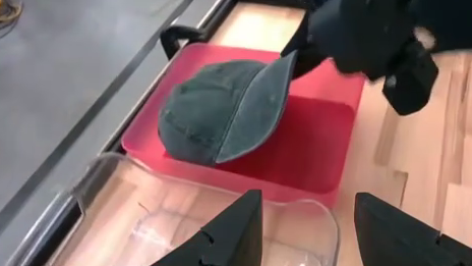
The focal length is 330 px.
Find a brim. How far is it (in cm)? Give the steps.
Pixel: (260, 109)
Edge pixels: (238, 157), (285, 56)
Size in pixels = sqrt((285 - 238)^2 + (157 - 56)^2) = 111 px
Real size ≈ 10.3 cm
Depth = focal length * real size / size in pixels = 330 * 10.3 / 111 = 30.6 cm
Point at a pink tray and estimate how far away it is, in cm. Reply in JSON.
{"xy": [292, 168], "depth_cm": 38.0}
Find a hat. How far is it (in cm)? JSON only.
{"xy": [222, 110], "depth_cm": 33.6}
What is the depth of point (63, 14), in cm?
228.2
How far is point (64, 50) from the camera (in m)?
2.057
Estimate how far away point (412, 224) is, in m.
0.080
